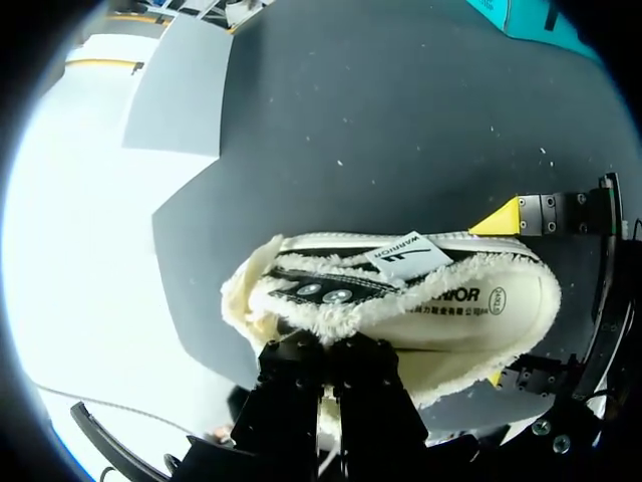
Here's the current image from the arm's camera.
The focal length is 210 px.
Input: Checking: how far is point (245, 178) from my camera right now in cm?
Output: 22.1 cm.
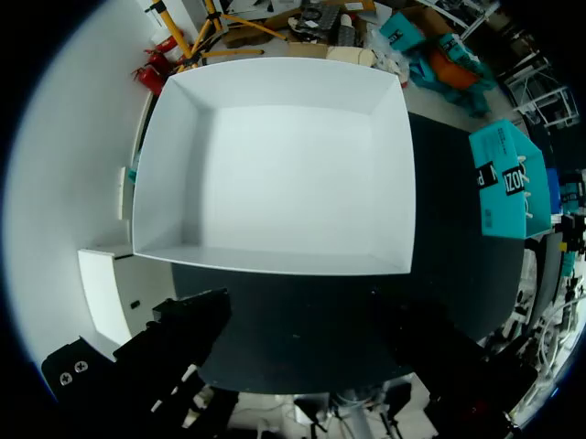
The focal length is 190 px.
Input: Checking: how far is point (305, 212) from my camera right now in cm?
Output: 34.5 cm.
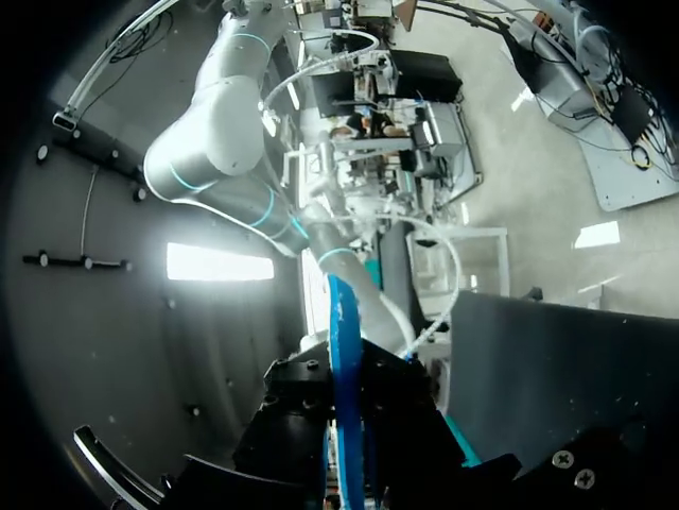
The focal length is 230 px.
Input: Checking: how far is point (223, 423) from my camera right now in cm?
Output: 243.4 cm.
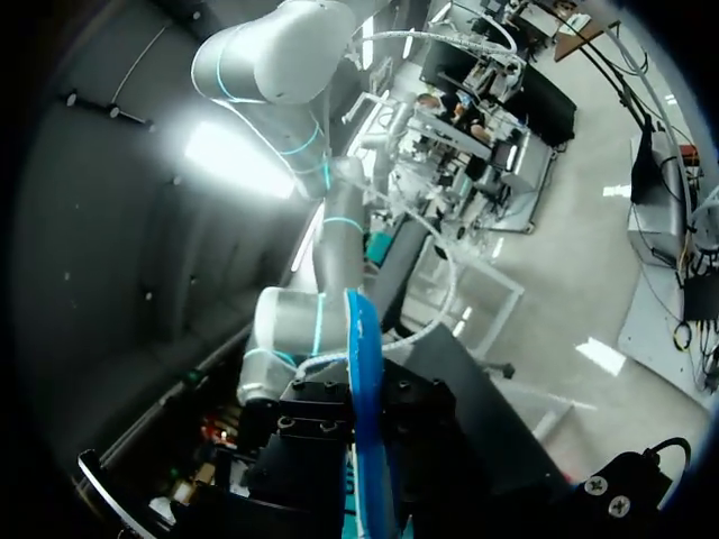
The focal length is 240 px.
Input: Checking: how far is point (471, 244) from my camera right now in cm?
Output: 227.9 cm.
